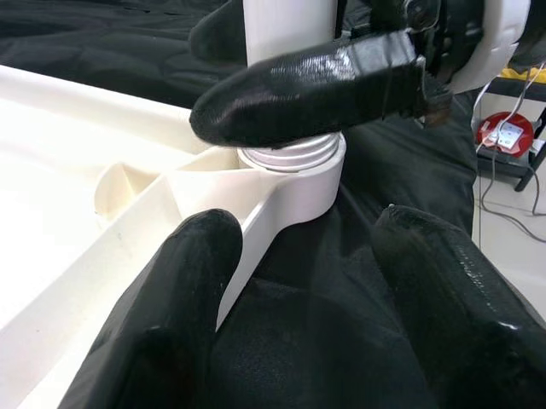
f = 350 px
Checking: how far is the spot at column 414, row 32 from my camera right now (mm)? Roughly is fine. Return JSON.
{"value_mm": 106}

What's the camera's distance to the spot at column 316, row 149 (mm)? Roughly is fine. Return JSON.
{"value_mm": 162}

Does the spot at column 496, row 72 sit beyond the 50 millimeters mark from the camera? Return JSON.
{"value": true}

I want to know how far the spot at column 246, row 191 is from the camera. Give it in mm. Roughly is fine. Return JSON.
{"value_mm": 168}

